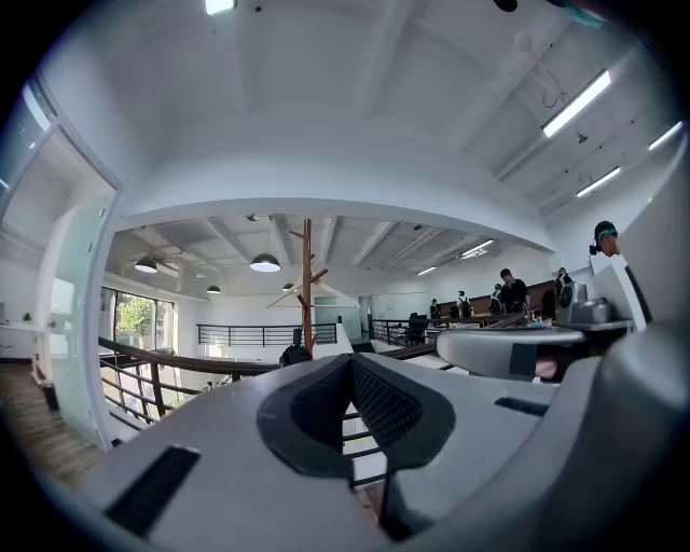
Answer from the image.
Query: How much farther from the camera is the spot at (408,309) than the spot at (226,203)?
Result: 533cm.
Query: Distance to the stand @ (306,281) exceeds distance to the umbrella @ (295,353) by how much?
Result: 13cm.
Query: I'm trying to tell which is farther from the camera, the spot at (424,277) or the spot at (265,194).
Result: The spot at (424,277).
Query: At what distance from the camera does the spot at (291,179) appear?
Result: 125cm.
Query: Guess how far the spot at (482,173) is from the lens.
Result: 214cm.
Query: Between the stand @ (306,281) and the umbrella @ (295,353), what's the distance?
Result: 30cm.
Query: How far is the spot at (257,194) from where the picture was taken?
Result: 115cm.
